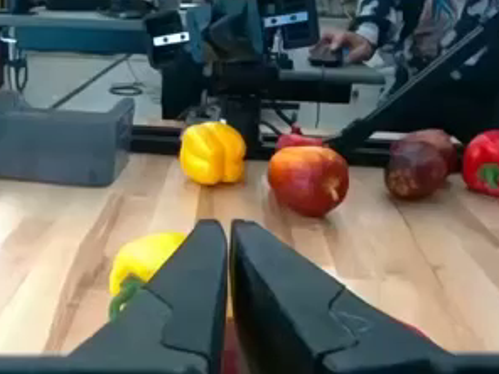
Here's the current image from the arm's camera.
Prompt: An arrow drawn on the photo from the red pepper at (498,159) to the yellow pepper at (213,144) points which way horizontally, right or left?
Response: left

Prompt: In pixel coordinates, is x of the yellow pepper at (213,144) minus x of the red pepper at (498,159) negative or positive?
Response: negative

